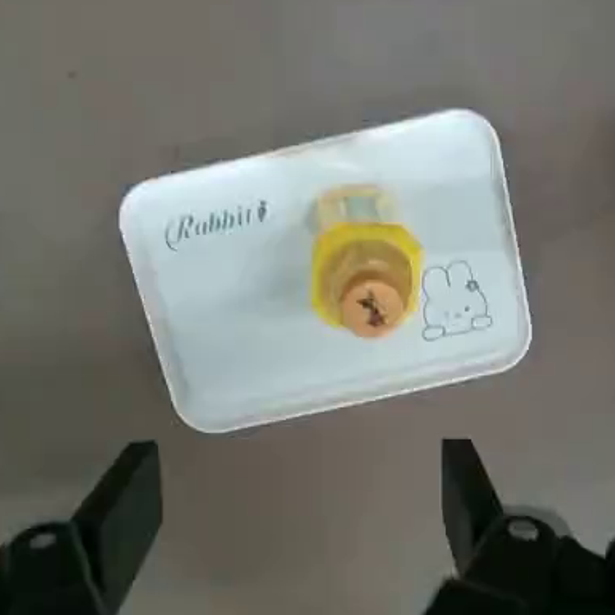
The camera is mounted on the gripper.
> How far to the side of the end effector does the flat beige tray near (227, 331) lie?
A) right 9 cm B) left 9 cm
B) left 9 cm
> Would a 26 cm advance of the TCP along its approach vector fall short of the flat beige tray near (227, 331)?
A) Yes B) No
A) Yes
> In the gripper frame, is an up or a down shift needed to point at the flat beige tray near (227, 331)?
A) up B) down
B) down
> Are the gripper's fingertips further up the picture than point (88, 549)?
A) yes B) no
A) yes
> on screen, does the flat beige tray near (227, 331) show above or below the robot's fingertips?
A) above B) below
A) above
